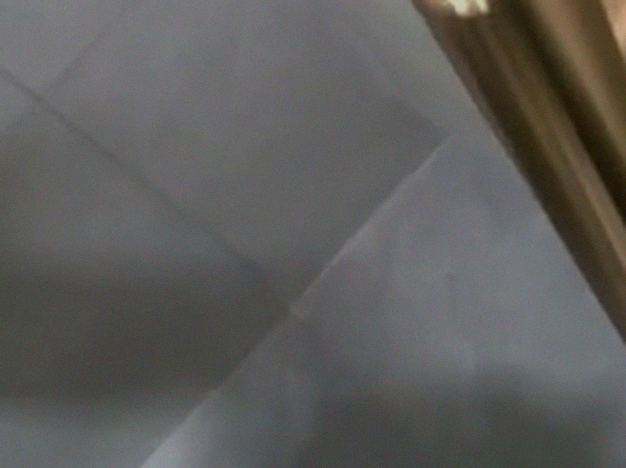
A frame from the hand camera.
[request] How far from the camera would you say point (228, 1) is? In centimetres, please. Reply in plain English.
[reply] It's 64.4 centimeters away.
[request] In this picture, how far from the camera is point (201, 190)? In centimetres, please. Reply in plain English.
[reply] Somewhere near 75.1 centimeters.
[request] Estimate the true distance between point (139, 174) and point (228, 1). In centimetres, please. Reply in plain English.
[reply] My estimate is 15.7 centimeters.
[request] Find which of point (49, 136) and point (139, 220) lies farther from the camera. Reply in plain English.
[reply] Point (139, 220) is more distant.
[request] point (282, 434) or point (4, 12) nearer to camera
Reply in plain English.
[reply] Should be point (4, 12).
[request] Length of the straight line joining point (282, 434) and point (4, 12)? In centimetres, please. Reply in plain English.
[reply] Best guess: 49.3 centimeters.
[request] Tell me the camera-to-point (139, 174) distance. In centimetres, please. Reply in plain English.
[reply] Approximately 70.3 centimeters.
